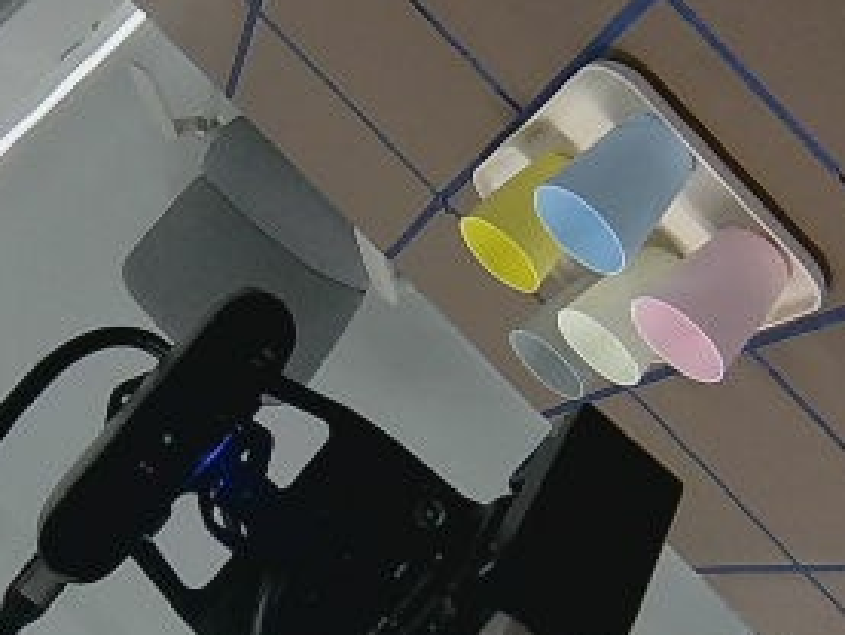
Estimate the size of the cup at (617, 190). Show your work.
Physical size ≈ 9.9 cm
Edge pixels: (561, 247), (673, 135)
Apparent size = √((673 - 561)² + (247 - 135)²) = 158 px
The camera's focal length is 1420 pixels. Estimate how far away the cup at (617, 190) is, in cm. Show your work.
Distance from the camera = focal length · physical size / apparent size = 1420 · 9.9 / 158 = 89.0 cm
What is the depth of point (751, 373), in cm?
110.1
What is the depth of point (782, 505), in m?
1.245
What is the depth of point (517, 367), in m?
1.497
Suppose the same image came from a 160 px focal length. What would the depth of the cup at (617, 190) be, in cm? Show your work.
Distance from the camera = focal length · physical size / apparent size = 160 · 9.9 / 158 = 10.0 cm
